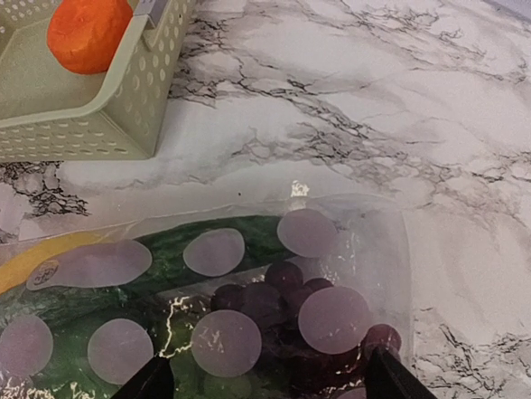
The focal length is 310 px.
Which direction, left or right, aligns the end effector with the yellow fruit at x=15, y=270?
Easy: left.
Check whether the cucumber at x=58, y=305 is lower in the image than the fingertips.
No.
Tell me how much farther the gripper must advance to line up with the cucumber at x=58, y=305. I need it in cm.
1.5 cm more.
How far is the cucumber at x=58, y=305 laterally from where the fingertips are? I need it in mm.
Approximately 85 mm left.
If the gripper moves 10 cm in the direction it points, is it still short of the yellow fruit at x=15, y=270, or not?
no
